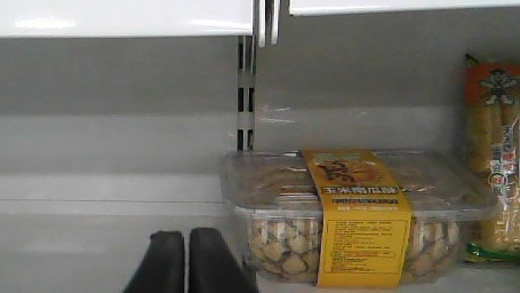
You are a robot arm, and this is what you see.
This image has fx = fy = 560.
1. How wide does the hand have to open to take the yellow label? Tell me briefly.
72 mm or so.
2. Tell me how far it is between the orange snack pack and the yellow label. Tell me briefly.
Around 181 mm, point to point.
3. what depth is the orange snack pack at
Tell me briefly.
It's roughly 545 mm from the lens.
